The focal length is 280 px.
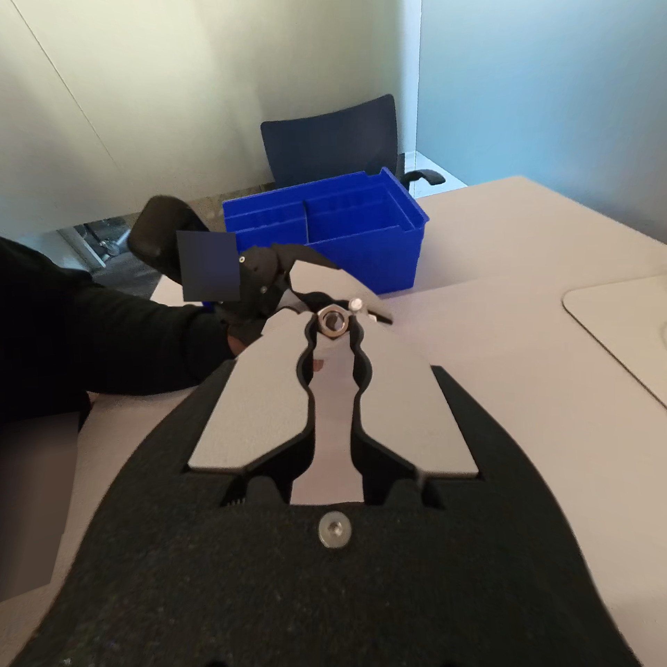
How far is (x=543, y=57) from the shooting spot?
51.1 cm

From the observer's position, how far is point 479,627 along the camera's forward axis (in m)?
0.04

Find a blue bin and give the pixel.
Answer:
[361,230]

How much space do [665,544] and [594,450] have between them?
0.193 feet

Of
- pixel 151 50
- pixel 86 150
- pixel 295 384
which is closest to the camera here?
pixel 295 384

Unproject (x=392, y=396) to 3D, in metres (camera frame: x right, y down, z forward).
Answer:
(0.017, 0.018, 0.079)

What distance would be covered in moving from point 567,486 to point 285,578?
252 millimetres

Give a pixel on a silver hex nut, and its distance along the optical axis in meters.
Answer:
(332, 321), 0.143 meters

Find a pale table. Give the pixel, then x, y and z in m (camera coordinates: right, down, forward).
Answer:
(505,343), at (0.184, 0.010, 0.299)

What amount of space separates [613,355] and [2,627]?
0.55m

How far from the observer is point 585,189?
48.3 centimetres

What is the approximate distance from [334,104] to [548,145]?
0.86 meters

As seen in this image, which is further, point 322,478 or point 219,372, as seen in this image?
point 322,478

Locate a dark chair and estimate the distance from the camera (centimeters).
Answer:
(328,144), 98.4 centimeters

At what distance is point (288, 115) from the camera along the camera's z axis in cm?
108.2

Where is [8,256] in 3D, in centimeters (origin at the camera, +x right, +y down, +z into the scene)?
(-32.6, -7.7, 28.0)

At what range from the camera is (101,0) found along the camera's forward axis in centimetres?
83.3

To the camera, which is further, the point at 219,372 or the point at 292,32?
the point at 292,32

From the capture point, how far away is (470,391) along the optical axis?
269 mm

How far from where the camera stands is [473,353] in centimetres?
29.8

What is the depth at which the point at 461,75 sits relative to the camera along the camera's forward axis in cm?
75.7
